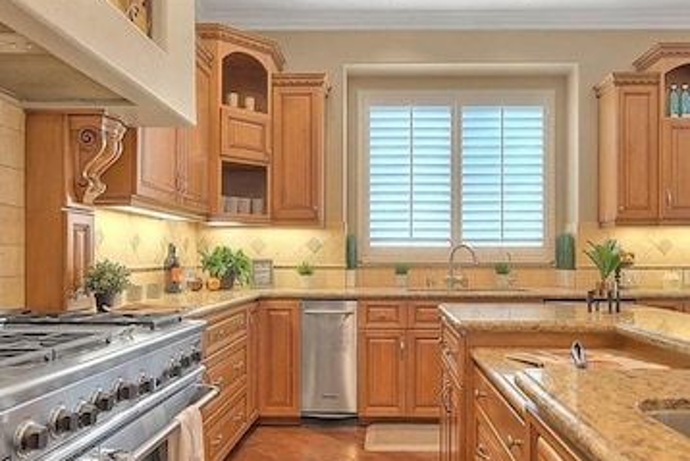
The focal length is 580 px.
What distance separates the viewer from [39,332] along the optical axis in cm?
200

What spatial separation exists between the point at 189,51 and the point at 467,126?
2798mm

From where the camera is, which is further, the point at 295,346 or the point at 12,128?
the point at 295,346

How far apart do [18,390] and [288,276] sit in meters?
3.42

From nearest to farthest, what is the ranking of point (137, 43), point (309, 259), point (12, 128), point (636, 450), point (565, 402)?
point (636, 450) → point (565, 402) → point (137, 43) → point (12, 128) → point (309, 259)

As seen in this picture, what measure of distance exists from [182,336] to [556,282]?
3257 millimetres

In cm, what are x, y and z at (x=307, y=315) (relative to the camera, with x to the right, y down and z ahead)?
(-25, 58, 404)

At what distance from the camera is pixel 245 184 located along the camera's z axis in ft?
15.0

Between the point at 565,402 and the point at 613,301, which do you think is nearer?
the point at 565,402

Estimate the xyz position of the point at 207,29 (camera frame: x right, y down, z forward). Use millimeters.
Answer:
(-926, -1370, 4009)

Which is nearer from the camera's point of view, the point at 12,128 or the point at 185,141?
the point at 12,128

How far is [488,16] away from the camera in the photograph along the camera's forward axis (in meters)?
4.52

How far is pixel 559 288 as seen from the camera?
4.47m

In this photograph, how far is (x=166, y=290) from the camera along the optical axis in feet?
12.9

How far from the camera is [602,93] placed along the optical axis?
14.5 feet

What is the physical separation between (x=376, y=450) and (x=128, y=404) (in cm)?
204

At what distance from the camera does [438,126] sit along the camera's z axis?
4819 millimetres

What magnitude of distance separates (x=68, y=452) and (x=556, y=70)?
4.37m

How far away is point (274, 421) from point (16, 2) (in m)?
3.25

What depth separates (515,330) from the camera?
2.10 m

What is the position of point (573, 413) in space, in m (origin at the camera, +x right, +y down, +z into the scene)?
(0.37, 0.29, 0.92)

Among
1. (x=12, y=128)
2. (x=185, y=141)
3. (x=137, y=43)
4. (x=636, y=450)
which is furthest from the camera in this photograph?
(x=185, y=141)

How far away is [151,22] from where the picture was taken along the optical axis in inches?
91.7
